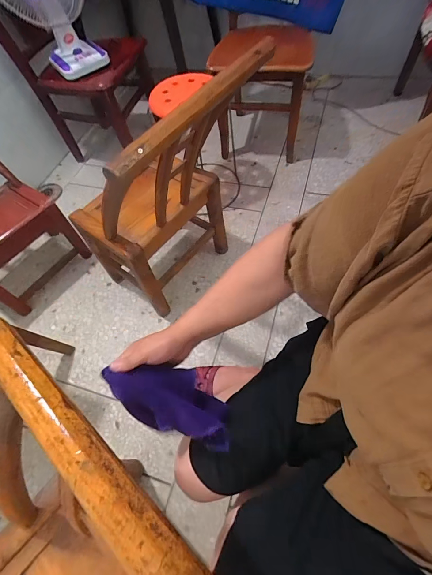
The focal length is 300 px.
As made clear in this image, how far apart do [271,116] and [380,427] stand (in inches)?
59.64

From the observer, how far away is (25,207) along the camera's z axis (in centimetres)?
105.8

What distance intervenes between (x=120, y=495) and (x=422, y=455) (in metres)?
0.229

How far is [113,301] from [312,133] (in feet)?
4.042

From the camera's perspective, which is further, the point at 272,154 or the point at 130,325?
the point at 272,154

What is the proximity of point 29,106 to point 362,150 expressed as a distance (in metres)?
1.548

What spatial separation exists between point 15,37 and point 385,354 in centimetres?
171.2

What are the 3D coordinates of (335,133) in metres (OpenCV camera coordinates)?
(0.580, -0.745, 1.450)

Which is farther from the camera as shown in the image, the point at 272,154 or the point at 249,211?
the point at 272,154

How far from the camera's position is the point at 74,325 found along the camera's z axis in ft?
3.697

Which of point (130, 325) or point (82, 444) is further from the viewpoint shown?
point (130, 325)

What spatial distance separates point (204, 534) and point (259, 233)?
3.335 ft

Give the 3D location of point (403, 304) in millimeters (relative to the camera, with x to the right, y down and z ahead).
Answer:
(140, 12, 223)

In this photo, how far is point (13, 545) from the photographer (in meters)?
0.505

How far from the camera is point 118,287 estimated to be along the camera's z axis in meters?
1.208

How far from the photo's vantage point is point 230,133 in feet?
5.198

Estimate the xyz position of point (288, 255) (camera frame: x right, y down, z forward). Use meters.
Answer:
(0.089, -0.040, 0.369)

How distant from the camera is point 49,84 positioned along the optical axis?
1.279 metres

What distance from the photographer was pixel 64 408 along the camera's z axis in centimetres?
25.3

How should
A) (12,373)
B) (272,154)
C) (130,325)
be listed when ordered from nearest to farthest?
1. (12,373)
2. (130,325)
3. (272,154)

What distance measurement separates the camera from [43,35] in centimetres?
120.7

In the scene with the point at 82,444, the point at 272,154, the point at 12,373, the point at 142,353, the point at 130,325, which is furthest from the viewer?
the point at 272,154

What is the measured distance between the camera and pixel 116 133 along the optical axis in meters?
1.507
